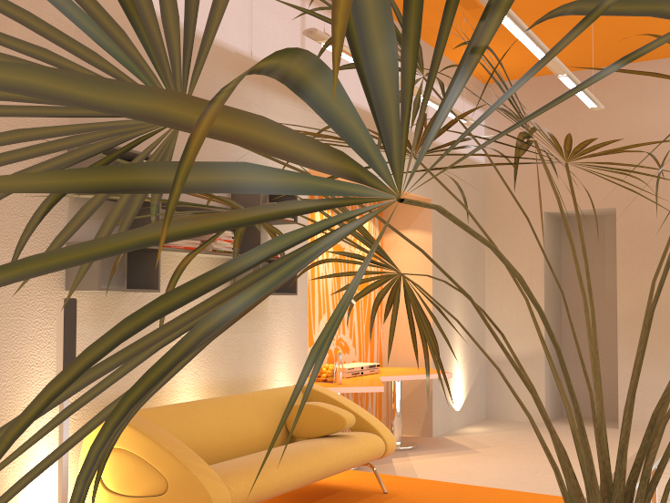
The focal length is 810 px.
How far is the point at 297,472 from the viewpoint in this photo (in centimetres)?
445

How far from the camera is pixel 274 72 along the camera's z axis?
512 mm

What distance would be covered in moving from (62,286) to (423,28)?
5.42 m

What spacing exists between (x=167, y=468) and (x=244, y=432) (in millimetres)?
1160

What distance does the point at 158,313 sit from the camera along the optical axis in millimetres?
624

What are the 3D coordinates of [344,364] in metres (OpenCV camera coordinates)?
(0.09, 1.10, 7.79)

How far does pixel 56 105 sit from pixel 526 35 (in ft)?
15.1

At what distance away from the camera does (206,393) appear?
5371mm

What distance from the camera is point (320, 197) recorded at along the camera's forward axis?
801 cm

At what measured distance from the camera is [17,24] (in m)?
4.12

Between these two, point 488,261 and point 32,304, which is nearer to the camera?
point 32,304

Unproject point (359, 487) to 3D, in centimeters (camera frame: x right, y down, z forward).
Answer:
(17, 167, 570)

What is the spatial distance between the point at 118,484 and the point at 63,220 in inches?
56.6

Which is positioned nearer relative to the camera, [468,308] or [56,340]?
[56,340]

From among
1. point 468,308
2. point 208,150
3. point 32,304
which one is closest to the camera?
point 32,304

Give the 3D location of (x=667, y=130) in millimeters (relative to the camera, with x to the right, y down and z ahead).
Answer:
(3823, -1385, 9503)

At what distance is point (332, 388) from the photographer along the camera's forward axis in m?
6.63

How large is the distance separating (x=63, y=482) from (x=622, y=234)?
7584 mm

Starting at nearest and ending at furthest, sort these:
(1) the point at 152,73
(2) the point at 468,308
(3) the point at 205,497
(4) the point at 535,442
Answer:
1. (1) the point at 152,73
2. (3) the point at 205,497
3. (4) the point at 535,442
4. (2) the point at 468,308

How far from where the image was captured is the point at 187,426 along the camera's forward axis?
4604 millimetres

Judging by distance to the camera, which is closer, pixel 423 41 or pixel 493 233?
pixel 423 41

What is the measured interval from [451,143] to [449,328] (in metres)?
6.73

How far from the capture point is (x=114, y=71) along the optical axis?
4.69 feet
